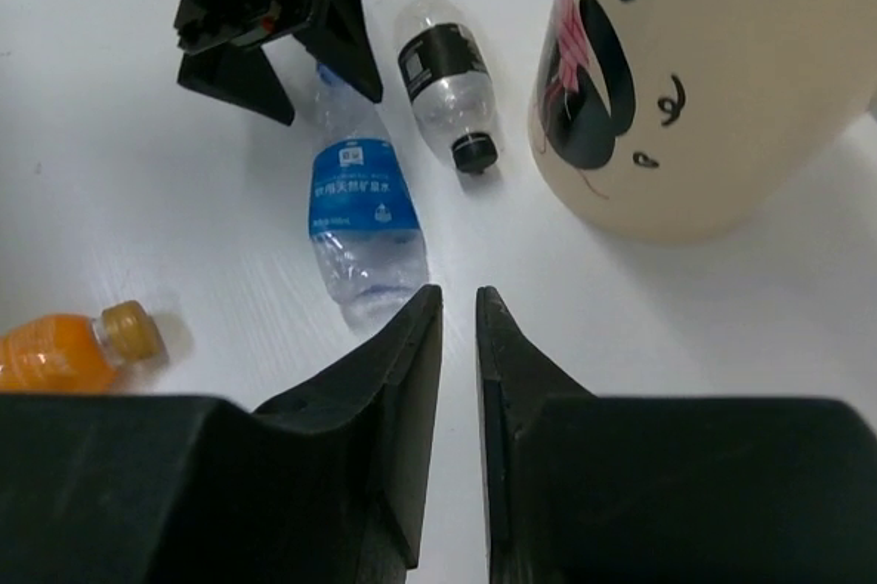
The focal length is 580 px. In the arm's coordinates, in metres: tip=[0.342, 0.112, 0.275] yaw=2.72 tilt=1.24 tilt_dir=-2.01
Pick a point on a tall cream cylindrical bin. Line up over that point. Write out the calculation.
Tall cream cylindrical bin: at (704, 68)
Spot straight below the gripper: (453, 393)
Offset right in the picture ≈ 0.109 m
Offset up in the picture ≈ 0.123 m
Picture right, in the arm's axes = (cos(yaw), sin(yaw)) = (cos(2.72), sin(2.72)) = (-0.912, 0.409)
Picture up, in the arm's axes = (-sin(yaw), cos(yaw)) = (-0.409, -0.912)
Move = offset right * picture right + offset up * picture up = 0.109 * (-0.912, 0.409) + 0.123 * (-0.409, -0.912) = (-0.150, -0.068) m
New position = tip + move = (0.342, 0.112) + (-0.150, -0.068) = (0.192, 0.044) m
Length of the move = sqrt((-0.150)^2 + (-0.068)^2) = 0.165 m
Lined up already (within 0.02 m)? 0.165 >= 0.02, so no
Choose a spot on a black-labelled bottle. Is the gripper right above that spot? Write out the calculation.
Black-labelled bottle: at (441, 74)
Spot straight below the gripper: (453, 393)
Offset right in the picture ≈ -0.013 m
Offset up in the picture ≈ 0.213 m
Picture right, in the arm's axes = (cos(yaw), sin(yaw)) = (cos(2.72), sin(2.72)) = (-0.912, 0.409)
Picture up, in the arm's axes = (-sin(yaw), cos(yaw)) = (-0.409, -0.912)
Move = offset right * picture right + offset up * picture up = -0.013 * (-0.912, 0.409) + 0.213 * (-0.409, -0.912) = (-0.075, -0.200) m
New position = tip + move = (0.342, 0.112) + (-0.075, -0.200) = (0.267, -0.088) m
Length of the move = sqrt((-0.075)^2 + (-0.200)^2) = 0.214 m
Lined up (within 0.02 m)? 0.214 >= 0.02, so no
